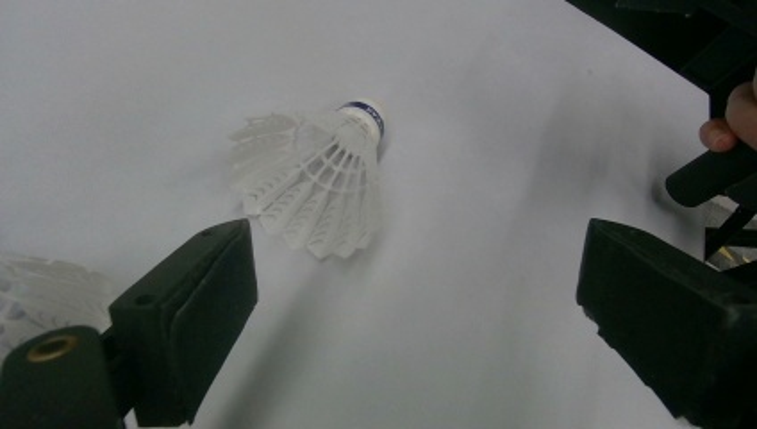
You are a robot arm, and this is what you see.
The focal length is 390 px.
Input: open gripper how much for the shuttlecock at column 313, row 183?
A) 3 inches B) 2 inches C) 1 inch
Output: A) 3 inches
